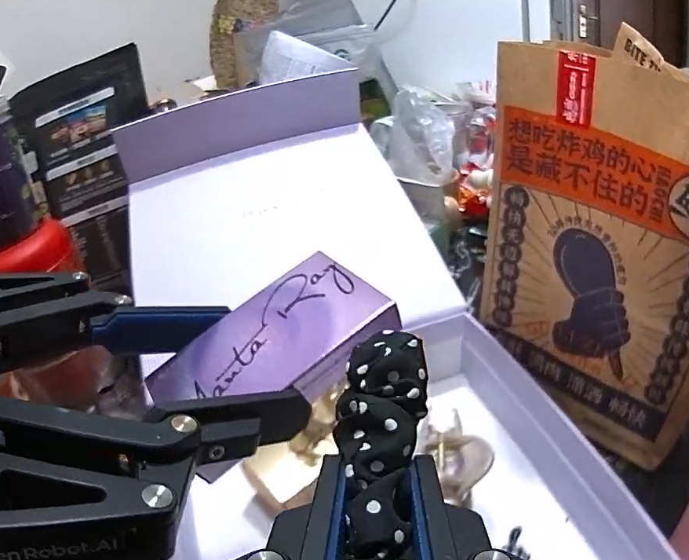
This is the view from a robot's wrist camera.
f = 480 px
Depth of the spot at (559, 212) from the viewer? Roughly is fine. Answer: 10in
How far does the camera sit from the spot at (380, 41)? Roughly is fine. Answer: 37in
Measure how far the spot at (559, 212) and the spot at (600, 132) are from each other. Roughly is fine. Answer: 2in
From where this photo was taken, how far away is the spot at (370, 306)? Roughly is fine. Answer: 6in
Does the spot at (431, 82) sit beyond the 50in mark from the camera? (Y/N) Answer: N
